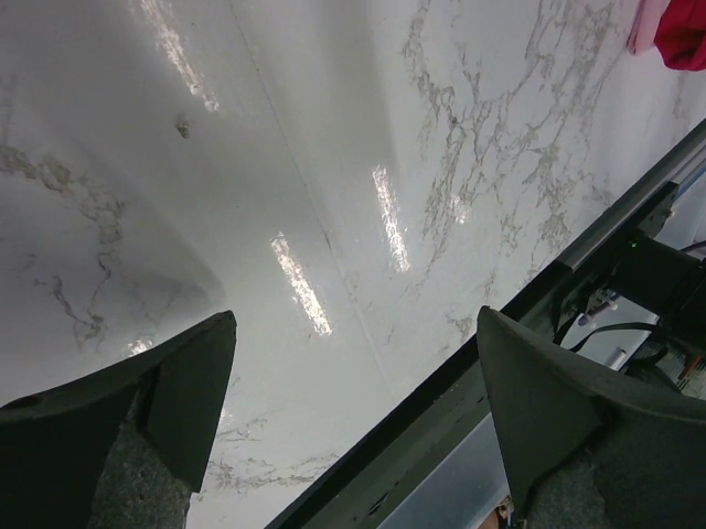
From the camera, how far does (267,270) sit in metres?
0.17

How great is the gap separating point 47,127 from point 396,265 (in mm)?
151

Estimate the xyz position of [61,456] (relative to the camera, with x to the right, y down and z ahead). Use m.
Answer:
(-0.043, 0.028, 0.062)

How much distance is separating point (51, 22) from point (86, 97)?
0.62 inches

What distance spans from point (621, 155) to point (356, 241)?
262 mm

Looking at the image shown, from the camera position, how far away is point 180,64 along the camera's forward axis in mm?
111

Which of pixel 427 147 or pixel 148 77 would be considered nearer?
pixel 148 77

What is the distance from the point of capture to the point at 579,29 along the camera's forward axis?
21.4cm

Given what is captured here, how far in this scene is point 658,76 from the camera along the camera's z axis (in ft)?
0.99

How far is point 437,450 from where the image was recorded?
0.39 m

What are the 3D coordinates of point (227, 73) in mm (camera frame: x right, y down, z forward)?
(-37, -54, 119)

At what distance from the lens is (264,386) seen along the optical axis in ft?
0.65

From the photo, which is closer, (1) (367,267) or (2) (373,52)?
(2) (373,52)

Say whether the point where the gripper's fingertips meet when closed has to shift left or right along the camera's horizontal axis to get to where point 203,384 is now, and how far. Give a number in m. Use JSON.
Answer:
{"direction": "left", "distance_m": 0.041}

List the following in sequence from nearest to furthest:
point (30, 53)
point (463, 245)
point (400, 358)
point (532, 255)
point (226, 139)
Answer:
1. point (30, 53)
2. point (226, 139)
3. point (463, 245)
4. point (400, 358)
5. point (532, 255)

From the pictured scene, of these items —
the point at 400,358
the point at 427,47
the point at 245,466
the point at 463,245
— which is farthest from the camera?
the point at 400,358

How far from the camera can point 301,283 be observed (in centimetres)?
18.0

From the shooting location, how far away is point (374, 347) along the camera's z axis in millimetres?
242

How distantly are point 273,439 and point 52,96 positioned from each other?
18.2cm

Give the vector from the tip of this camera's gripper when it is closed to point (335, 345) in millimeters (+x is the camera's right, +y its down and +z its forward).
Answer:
(-10, 21, 68)

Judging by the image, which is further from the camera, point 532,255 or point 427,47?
point 532,255

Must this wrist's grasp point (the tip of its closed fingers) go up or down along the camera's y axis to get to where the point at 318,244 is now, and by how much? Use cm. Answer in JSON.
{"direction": "up", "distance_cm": 2.8}

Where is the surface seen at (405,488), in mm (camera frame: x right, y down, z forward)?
(41, 197, 382)

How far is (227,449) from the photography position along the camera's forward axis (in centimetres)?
20.4

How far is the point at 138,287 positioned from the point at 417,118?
12.0 cm

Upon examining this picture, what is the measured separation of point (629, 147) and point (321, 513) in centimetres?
35.9

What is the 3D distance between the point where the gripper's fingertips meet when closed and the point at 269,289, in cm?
4.1
